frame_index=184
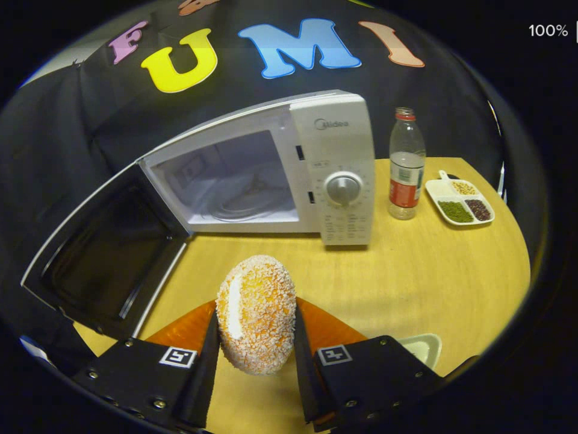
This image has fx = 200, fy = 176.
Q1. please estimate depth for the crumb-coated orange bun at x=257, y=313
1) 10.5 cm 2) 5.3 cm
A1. 1

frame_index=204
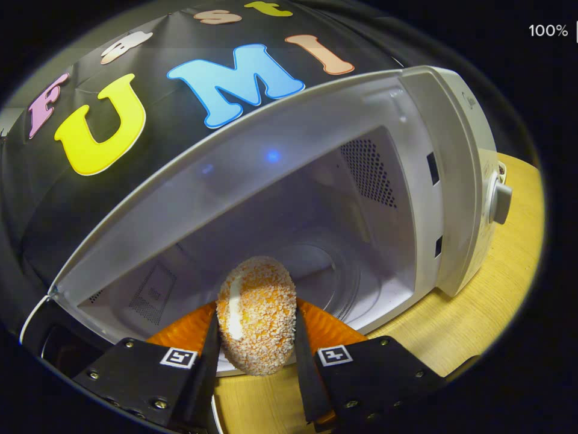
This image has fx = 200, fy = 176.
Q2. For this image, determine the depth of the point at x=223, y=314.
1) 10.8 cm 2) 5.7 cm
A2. 1

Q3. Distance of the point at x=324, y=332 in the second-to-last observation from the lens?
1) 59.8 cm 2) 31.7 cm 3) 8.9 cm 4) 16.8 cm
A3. 3

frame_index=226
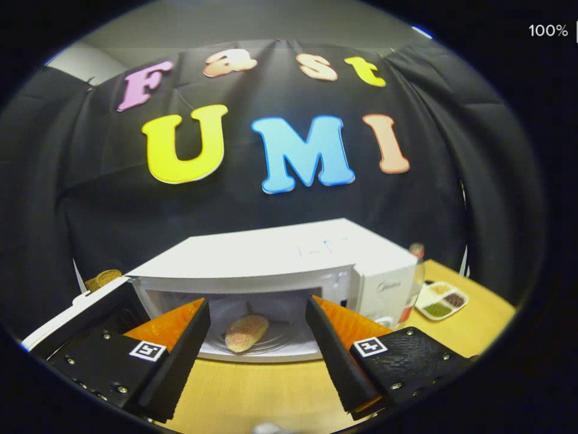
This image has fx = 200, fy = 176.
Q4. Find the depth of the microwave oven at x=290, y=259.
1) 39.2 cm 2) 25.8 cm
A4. 2

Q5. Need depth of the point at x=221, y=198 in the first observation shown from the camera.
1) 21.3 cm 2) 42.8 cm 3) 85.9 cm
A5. 2

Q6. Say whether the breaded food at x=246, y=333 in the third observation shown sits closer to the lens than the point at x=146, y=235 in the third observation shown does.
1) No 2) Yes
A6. 2

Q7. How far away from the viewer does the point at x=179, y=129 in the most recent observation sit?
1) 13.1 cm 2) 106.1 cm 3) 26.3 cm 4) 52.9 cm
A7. 4

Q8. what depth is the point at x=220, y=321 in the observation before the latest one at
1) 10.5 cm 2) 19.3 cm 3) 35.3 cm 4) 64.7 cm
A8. 1

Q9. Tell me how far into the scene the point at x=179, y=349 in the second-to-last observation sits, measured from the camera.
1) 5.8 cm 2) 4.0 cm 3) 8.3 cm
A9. 1

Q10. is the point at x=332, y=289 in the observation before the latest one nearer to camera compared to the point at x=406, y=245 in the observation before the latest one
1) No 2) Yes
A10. 1

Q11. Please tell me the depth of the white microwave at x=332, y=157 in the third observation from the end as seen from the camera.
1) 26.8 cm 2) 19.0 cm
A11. 2

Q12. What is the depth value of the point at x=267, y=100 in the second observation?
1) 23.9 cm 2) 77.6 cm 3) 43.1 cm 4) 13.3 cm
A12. 3

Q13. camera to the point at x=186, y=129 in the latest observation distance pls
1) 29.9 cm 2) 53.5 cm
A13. 2

